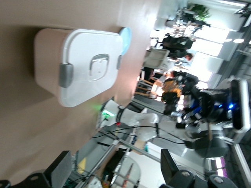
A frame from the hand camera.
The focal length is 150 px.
[request] I need to point straight at the box located at (80, 47). How much left/right, how much up/down? Answer in m. No need to be exact. Count right and down as positive.
[reply] (-0.12, -0.17)
[request] I need the approach-axis distance from the fingertips to the box located at (80, 47). Answer in m. No need to be exact.
[reply] 0.26
